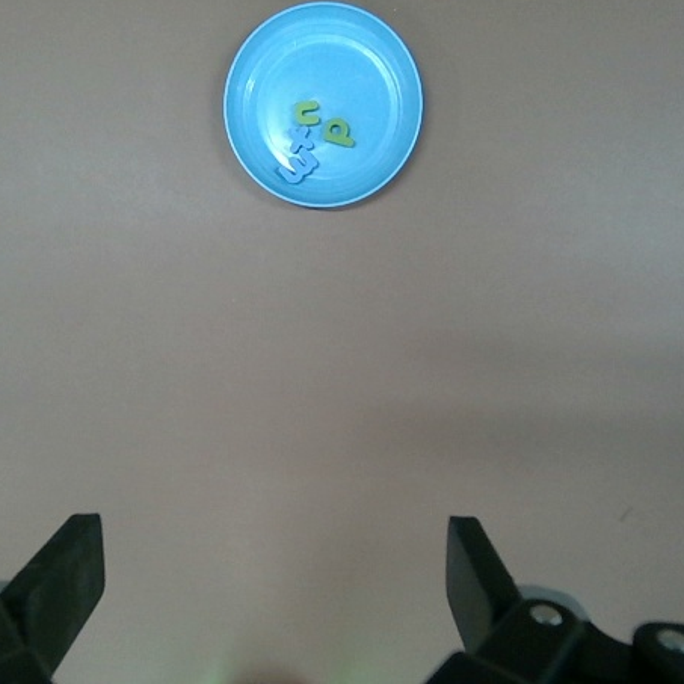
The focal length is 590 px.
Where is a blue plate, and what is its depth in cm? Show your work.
Pixel: (325, 95)
Opposite edges: (251, 175), (393, 33)
Apparent span = √((393 - 251)² + (175 - 33)²) = 201 px
Physical span ≈ 19.8 cm
Depth = focal length × physical span / apparent span = 590 × 19.8 / 201 = 58.1 cm
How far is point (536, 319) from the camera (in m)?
0.628
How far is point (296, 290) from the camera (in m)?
0.632
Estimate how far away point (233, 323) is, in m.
0.638
